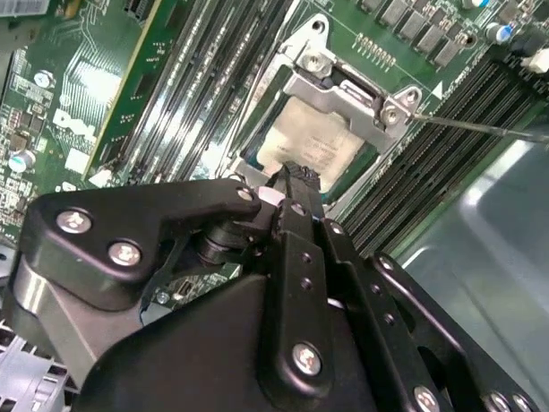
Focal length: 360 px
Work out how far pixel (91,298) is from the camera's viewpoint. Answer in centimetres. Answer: 6.4 cm
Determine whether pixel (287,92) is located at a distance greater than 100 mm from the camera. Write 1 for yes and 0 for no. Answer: 1
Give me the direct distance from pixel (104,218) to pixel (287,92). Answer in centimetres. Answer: 10.5 cm
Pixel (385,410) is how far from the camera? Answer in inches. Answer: 2.6 in
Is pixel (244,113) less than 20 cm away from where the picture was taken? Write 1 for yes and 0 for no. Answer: 1
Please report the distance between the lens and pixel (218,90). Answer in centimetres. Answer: 16.3 cm
